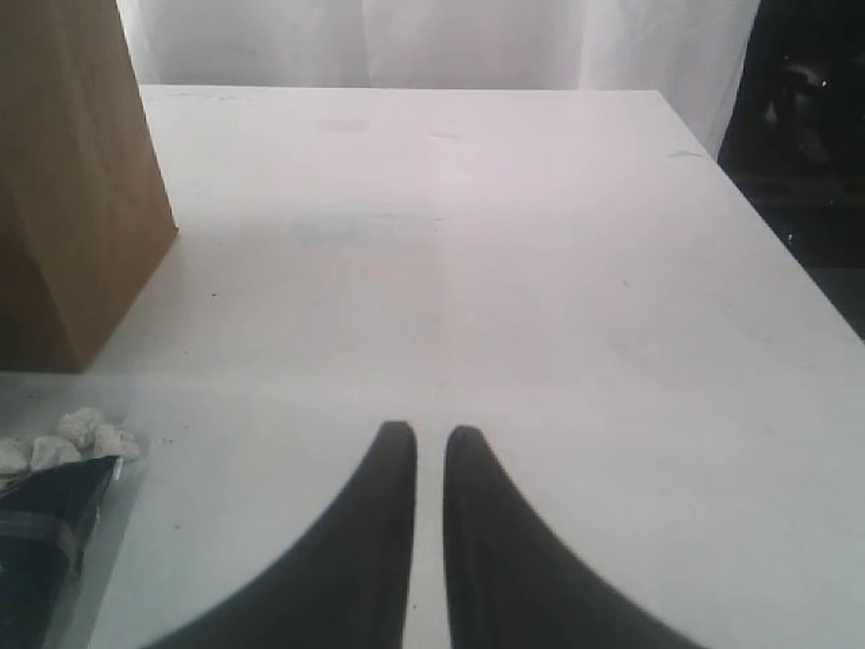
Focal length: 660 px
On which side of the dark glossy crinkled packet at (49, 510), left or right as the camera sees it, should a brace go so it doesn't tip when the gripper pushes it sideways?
left

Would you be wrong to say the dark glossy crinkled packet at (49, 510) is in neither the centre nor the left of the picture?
yes

